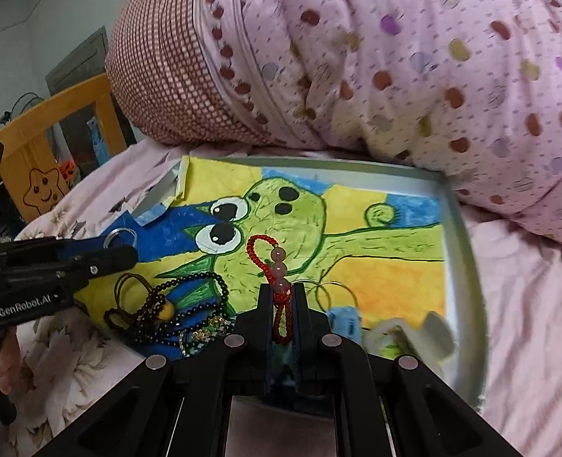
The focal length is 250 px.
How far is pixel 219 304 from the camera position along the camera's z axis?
0.673 feet

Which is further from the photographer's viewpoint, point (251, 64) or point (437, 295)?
point (251, 64)

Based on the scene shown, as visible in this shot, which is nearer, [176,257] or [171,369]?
[171,369]

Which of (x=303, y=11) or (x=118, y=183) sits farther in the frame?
(x=118, y=183)

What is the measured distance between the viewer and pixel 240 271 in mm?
228

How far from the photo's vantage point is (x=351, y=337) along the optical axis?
0.13 m

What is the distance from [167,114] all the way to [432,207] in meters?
0.39

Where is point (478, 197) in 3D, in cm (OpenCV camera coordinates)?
(21.9, -3.4, 21.4)

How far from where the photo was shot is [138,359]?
16.9 centimetres

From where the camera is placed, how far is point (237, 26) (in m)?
0.20

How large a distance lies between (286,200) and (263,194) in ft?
0.10

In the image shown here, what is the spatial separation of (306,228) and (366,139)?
0.12m

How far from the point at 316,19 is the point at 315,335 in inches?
9.77

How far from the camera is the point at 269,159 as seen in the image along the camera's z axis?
0.30 m

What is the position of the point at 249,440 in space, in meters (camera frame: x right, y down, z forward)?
(-0.020, 0.140, 0.122)

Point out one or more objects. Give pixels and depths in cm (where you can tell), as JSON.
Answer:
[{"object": "black bead necklace", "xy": [176, 303]}, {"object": "big pink dotted bolster", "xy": [398, 52], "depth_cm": 15.5}, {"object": "ring", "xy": [121, 236]}, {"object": "orange bed rail", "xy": [44, 147]}]

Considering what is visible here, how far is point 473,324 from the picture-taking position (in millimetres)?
137

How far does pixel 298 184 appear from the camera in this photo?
0.30 meters
